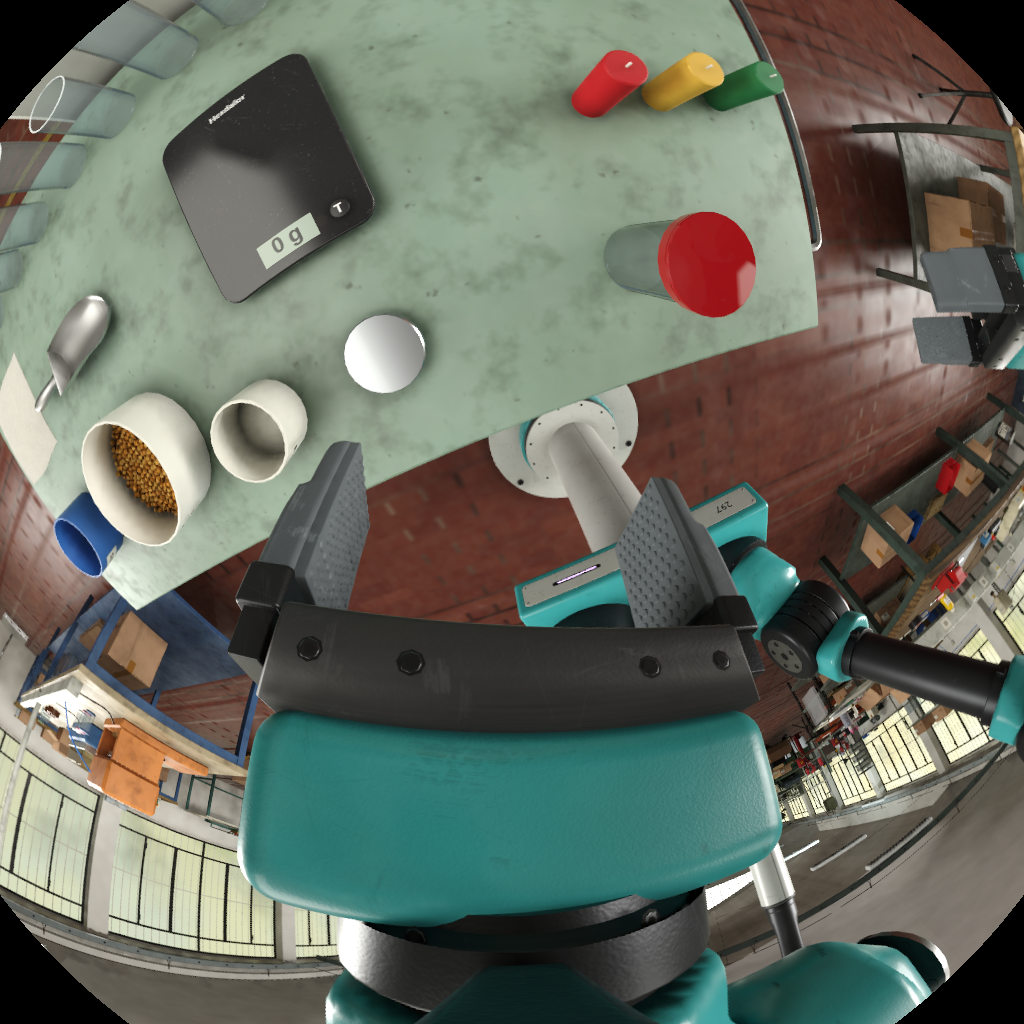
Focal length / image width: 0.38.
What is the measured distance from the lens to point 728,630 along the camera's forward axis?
0.074m

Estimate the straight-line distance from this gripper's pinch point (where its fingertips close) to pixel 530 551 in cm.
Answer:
155.5

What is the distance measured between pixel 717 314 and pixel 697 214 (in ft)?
0.241

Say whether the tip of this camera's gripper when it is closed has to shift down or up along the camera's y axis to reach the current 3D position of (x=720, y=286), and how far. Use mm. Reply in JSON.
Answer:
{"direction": "up", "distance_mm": 153}

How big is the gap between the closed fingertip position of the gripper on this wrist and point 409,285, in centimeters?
27.8

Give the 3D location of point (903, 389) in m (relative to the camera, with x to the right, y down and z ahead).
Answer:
(2.357, -0.738, 1.370)

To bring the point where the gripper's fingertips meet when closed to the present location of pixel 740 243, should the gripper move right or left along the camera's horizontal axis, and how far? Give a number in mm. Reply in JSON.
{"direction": "right", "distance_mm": 161}

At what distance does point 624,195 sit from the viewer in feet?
0.869

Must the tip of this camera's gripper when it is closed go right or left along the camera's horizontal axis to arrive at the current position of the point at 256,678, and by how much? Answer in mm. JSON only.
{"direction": "left", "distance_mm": 53}

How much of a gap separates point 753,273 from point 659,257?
0.075 metres

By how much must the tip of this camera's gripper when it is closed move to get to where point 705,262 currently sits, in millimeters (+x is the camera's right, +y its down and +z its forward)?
(132, -163, 66)

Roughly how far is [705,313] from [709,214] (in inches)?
2.85

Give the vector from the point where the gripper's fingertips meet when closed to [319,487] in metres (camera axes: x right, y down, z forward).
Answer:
(-0.048, -0.003, -0.038)

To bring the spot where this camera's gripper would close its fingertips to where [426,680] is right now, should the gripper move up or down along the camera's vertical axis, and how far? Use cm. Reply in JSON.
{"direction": "down", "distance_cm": 3.1}

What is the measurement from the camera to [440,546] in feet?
5.223

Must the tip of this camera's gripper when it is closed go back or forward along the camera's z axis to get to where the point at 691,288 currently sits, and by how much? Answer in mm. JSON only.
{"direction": "forward", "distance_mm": 77}

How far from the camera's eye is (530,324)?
1.109 ft

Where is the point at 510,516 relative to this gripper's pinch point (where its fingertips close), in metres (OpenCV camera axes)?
(-0.003, 0.022, 1.415)

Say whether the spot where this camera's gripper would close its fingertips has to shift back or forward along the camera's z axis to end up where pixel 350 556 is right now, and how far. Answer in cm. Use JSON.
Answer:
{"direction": "back", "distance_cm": 2.0}

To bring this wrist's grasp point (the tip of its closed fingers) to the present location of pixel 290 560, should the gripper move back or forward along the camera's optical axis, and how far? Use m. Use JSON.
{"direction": "back", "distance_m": 0.056}
